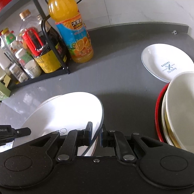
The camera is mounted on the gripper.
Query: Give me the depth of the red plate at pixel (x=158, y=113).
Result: roughly 14.7 cm
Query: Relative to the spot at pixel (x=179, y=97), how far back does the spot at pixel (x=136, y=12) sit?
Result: roughly 18.5 cm
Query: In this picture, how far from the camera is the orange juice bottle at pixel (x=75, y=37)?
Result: roughly 28.6 cm
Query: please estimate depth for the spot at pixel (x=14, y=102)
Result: roughly 37.6 cm
